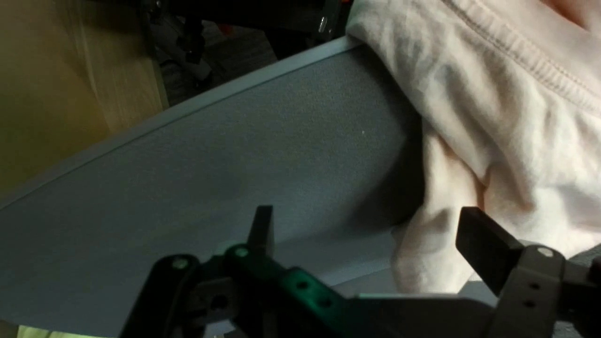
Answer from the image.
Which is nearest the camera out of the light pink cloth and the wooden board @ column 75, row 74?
The light pink cloth
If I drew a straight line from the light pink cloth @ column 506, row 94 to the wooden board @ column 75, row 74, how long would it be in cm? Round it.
64 cm
